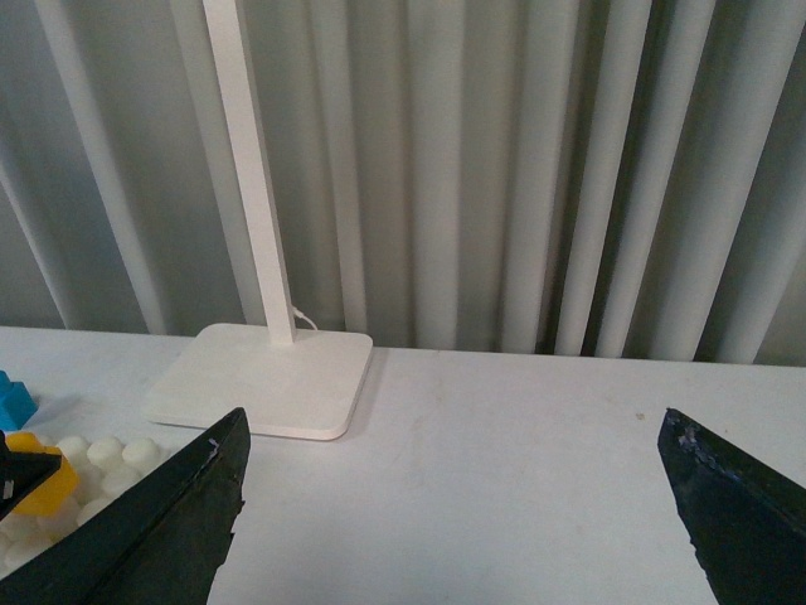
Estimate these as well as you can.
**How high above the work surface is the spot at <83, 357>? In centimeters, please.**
~0 centimeters.

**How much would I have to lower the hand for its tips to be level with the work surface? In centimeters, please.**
~26 centimeters.

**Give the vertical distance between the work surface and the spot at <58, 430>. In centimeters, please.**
~0 centimeters.

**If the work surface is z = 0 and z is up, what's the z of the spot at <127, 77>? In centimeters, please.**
~27 centimeters.

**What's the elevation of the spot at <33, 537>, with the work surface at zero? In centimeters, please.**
~3 centimeters.

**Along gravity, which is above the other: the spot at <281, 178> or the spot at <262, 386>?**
The spot at <281, 178>.

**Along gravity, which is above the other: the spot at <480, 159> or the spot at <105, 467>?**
The spot at <480, 159>.

